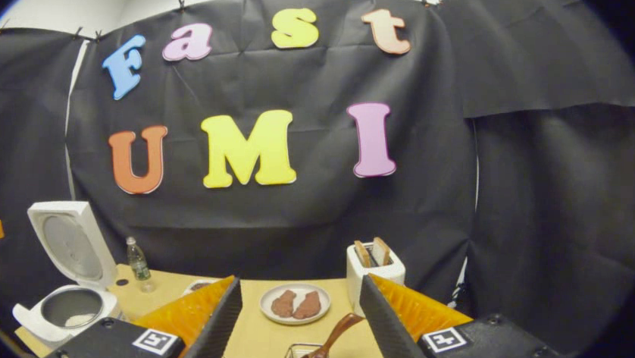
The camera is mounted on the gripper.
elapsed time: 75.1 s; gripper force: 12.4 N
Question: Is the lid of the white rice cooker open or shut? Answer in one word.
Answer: Open

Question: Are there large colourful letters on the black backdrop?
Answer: Yes, there are

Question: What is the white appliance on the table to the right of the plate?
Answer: A toaster

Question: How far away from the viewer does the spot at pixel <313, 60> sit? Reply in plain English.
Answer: From the look of it, the spot at pixel <313, 60> is 883mm from the camera.

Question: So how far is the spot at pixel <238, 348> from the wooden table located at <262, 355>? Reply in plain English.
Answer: The direct distance between the spot at pixel <238, 348> and the wooden table located at <262, 355> works out to 64mm.

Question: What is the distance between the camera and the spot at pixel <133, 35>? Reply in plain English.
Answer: The range from the camera to the spot at pixel <133, 35> is 737mm.

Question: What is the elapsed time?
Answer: 75.1 s

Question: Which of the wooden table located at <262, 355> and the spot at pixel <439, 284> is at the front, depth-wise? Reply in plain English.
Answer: Checking the wooden table located at <262, 355> against the spot at pixel <439, 284>, the one with less depth is the wooden table located at <262, 355>.

